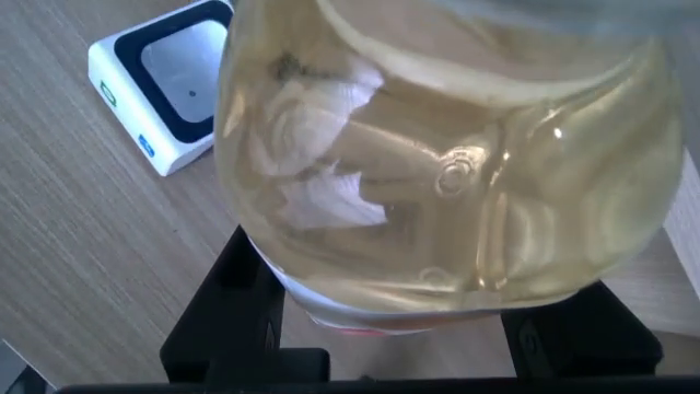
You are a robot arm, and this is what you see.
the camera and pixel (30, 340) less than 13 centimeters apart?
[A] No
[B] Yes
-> A
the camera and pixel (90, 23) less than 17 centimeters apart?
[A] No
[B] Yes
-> A
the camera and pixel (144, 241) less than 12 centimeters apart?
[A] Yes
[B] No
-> B
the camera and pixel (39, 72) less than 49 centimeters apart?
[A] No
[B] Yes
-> B
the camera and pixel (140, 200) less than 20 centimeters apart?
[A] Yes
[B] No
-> B
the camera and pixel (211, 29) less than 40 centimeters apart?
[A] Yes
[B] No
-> A
